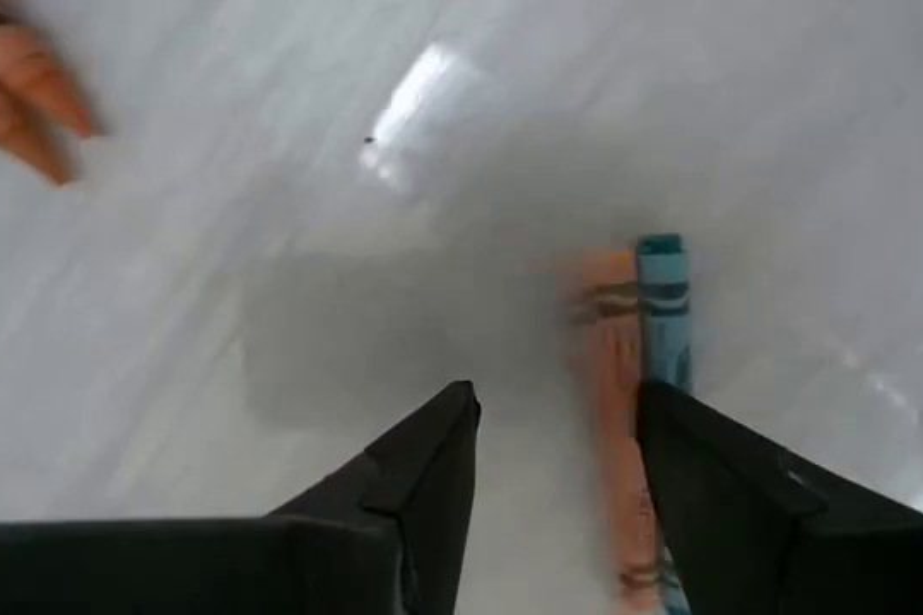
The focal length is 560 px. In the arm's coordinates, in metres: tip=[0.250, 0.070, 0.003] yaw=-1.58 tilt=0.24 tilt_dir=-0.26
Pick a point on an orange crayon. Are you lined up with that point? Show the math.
Orange crayon: pixel (9, 50)
Spot straight below the gripper: (557, 408)
Offset right in the picture ≈ -0.081 m
Offset up in the picture ≈ 0.060 m
Picture right, in the arm's axes = (cos(yaw), sin(yaw)) = (cos(-1.58), sin(-1.58)) = (-0.009, -1.000)
Picture up, in the arm's axes = (-sin(yaw), cos(yaw)) = (1.000, -0.009)
Move = offset right × picture right + offset up × picture up = -0.081 × (-0.009, -1.000) + 0.060 × (1.000, -0.009) = (0.061, 0.080) m
Goal = tip + move = (0.250, 0.070) + (0.061, 0.080) = (0.311, 0.150) m
Length of the move = √(0.061² + 0.080²) = 0.101 m
Lined up (within 0.02 m)? 0.101 ≥ 0.02, so no
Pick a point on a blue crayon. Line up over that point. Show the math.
Blue crayon: pixel (662, 253)
Spot straight below the gripper: (557, 408)
Offset right in the picture ≈ 0.017 m
Offset up in the picture ≈ 0.030 m
Picture right, in the arm's axes = (cos(yaw), sin(yaw)) = (cos(-1.58), sin(-1.58)) = (-0.009, -1.000)
Picture up, in the arm's axes = (-sin(yaw), cos(yaw)) = (1.000, -0.009)
Move = offset right × picture right + offset up × picture up = 0.017 × (-0.009, -1.000) + 0.030 × (1.000, -0.009) = (0.030, -0.017) m
Goal = tip + move = (0.250, 0.070) + (0.030, -0.017) = (0.280, 0.053) m
Length of the move = √(0.030² + (-0.017)²) = 0.034 m
Lined up already (within 0.02 m)? 0.034 ≥ 0.02, so no
